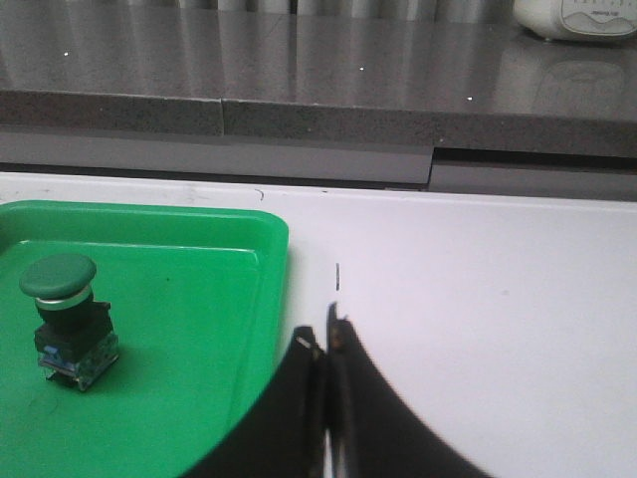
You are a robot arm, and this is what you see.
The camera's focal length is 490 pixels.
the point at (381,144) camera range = 0.528 m.
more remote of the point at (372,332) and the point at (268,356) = The point at (372,332).
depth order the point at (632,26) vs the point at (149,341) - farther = The point at (632,26).
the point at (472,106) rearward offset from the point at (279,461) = 0.459 m.
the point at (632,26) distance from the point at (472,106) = 0.520 m.
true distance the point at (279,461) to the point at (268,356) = 0.232 m.
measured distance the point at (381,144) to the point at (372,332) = 0.241 m.
